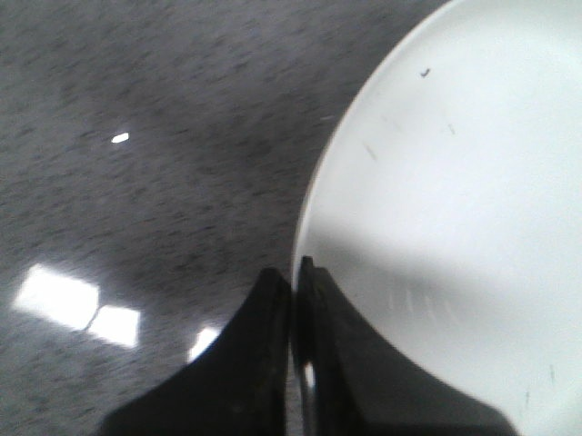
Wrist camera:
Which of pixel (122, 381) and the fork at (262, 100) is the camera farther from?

I can't find the fork in this picture.

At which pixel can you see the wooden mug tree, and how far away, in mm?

I can't answer that: there isn't a wooden mug tree in the photo.

